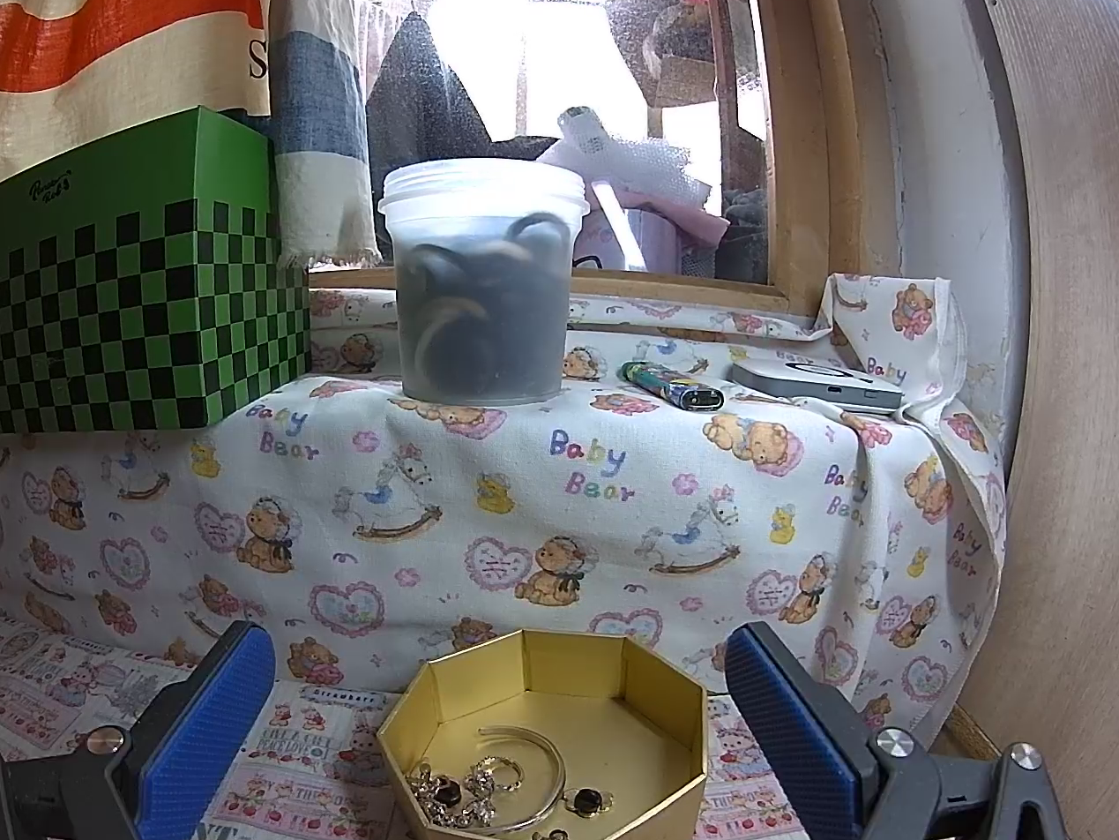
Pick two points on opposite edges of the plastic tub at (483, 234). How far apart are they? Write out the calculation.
Physical span ≈ 7.6 cm
Edges: (396, 282), (569, 282)
Apparent span = 569 - 396 = 173 px
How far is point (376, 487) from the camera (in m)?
0.225
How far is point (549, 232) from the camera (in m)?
0.211
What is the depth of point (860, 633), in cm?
21.6
